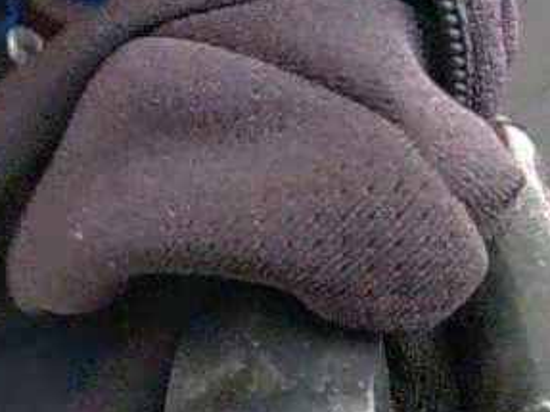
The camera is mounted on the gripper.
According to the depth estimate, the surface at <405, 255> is 2 in from the camera.
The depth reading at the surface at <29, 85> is 3 in.
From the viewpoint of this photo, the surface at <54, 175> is 3 in away.
